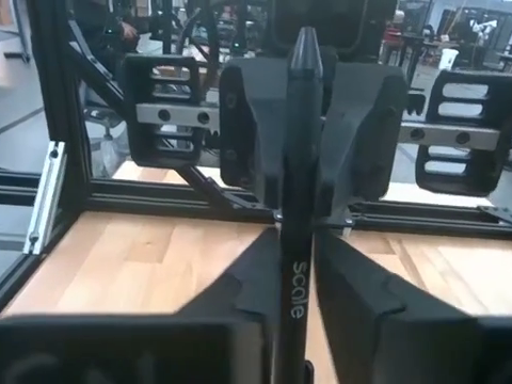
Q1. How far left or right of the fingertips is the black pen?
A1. 4 mm to the left.

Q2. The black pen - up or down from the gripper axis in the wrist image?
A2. Up.

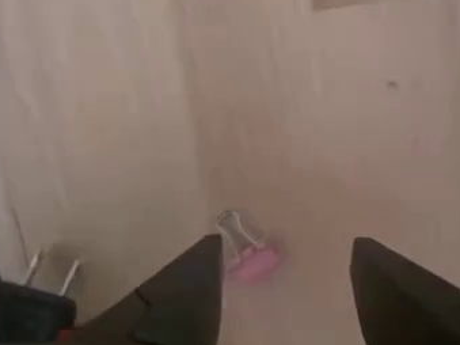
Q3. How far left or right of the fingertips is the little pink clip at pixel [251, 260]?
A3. 9 mm to the left.

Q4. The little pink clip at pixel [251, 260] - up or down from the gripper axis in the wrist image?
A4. Down.

